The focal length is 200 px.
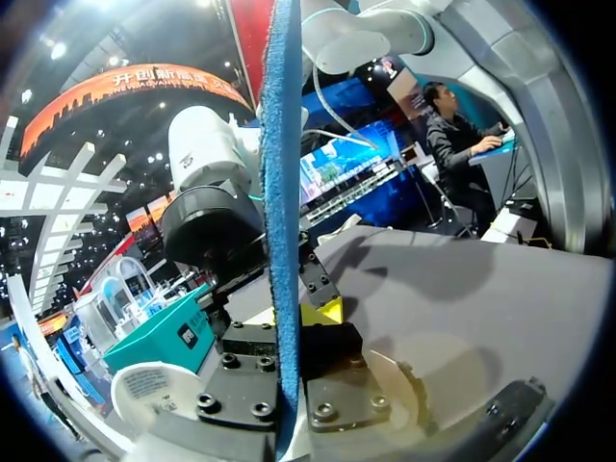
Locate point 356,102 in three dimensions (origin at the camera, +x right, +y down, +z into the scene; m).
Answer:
(0.727, -1.680, 2.227)

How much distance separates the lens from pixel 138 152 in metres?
3.809

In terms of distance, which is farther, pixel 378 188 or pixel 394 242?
pixel 378 188

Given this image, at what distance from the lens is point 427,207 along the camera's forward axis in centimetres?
216.3

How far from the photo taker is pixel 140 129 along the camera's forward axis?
3308 millimetres

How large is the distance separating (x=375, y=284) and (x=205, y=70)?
519.0cm

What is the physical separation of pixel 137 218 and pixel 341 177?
546.0 centimetres

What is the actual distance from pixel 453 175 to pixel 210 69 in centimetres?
500.0

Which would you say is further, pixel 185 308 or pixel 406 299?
pixel 185 308

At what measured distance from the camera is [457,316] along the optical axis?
6.51 inches

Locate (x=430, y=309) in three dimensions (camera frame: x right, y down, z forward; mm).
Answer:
(165, 101, 208)

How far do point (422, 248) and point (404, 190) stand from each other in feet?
7.648

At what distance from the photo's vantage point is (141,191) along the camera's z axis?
456.1cm

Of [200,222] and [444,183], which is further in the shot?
[444,183]

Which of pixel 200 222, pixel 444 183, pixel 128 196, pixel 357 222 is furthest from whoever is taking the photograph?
pixel 128 196

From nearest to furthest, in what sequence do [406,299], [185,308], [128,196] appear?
1. [406,299]
2. [185,308]
3. [128,196]

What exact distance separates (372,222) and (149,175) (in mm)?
5944

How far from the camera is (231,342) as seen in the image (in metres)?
0.071

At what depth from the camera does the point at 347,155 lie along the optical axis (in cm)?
248.2

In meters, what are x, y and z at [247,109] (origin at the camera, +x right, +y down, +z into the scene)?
(-1.435, -3.260, 4.658)

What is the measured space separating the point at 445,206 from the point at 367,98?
6.132ft

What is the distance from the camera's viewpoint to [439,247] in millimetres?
316

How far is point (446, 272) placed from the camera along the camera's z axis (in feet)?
0.807
